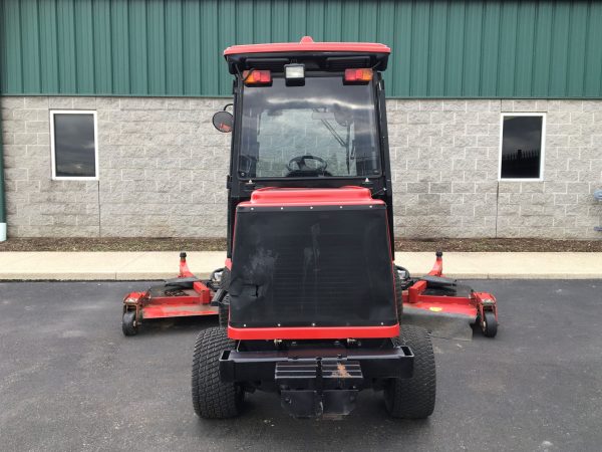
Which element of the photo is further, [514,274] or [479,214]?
[479,214]

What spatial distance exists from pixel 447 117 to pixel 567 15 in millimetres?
3355

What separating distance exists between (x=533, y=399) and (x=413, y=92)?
7.96 m

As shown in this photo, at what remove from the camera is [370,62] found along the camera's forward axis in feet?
11.8

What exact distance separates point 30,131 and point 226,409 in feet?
31.0

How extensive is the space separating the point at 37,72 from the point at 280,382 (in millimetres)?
10208

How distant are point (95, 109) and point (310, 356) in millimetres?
9308

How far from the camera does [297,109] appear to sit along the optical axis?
3654 mm

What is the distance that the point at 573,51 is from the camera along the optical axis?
34.3ft

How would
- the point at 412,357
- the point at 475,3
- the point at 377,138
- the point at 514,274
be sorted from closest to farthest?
the point at 412,357 → the point at 377,138 → the point at 514,274 → the point at 475,3

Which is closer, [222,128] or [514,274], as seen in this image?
[222,128]

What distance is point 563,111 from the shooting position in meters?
10.5

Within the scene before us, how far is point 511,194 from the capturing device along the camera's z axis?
10539mm

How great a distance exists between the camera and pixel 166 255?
905 cm

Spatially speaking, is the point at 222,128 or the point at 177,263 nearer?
the point at 222,128

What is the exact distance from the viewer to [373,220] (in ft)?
9.56

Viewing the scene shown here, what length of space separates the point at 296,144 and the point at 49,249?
7858 mm

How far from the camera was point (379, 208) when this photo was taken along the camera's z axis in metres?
2.92

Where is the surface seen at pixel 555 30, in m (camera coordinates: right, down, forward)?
(5.47, -4.20, 10.41)

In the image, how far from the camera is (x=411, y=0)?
10.3 m

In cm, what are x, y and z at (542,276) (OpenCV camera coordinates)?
(383, 81, 769)

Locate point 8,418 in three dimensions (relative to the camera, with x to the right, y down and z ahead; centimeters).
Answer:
(-205, 135, 340)

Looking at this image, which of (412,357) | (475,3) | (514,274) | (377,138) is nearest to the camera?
(412,357)
